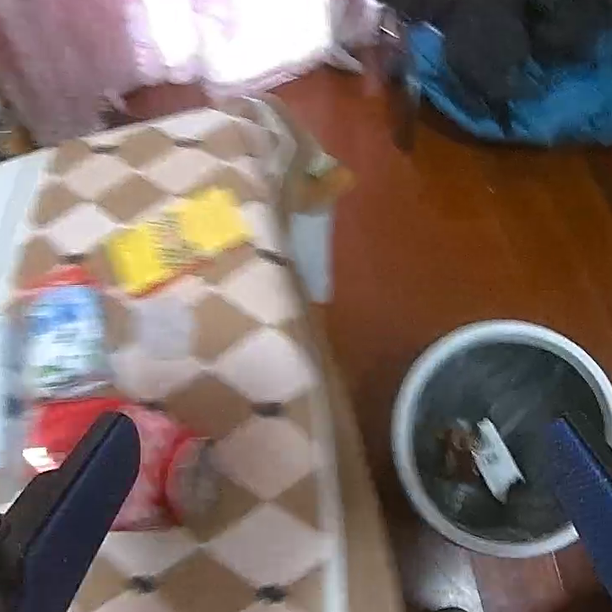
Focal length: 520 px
Input: If you rotated this photo by 180 degrees, would the yellow snack packet near column 180, row 239 be the higher of the two, compared with the crumpled red plastic wrapper?
Output: no
Input: Compared with the spot now at the image centre, does the crumpled red plastic wrapper slip out of the picture later or earlier when the camera turns left?
Output: later
Input: To make the centring error on the crumpled red plastic wrapper worse, should the camera be rotated right or left?
Output: right
Input: If a flash went off at the camera, which object would its light reach first, the crumpled red plastic wrapper or the yellow snack packet near column 180, row 239?
Output: the crumpled red plastic wrapper
